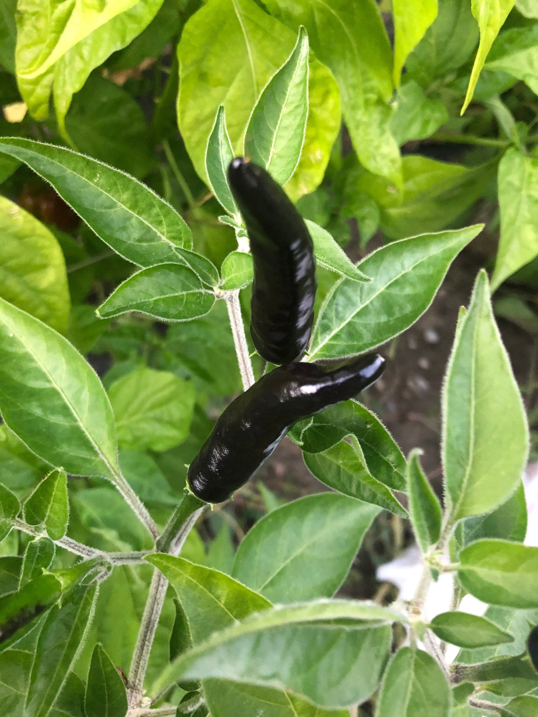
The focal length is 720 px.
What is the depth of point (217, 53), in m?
0.290
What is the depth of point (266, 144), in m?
0.217
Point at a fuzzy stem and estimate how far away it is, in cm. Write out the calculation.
Pixel: (239, 338)
Endpoints: (231, 291), (249, 388)
Size in pixels = sqrt((249 - 231)^2 + (388 - 291)^2) = 99 px
Real size ≈ 3.1 cm
Distance = focal length * real size / size in pixels = 720 * 3.1 / 99 = 22.5 cm
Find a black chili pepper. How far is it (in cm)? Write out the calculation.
Pixel: (275, 264)
Endpoints: (255, 164), (292, 359)
Size in pixels = sqrt((292 - 255)^2 + (359 - 164)^2) = 198 px
Real size ≈ 4.5 cm
Distance = focal length * real size / size in pixels = 720 * 4.5 / 198 = 16.4 cm
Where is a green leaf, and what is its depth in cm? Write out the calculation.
Pixel: (482, 416)
Endpoints: (479, 272), (479, 513)
Size in pixels = 513 - 272 = 241 px
Real size ≈ 5.7 cm
Distance = focal length * real size / size in pixels = 720 * 5.7 / 241 = 17.0 cm
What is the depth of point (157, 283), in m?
0.211
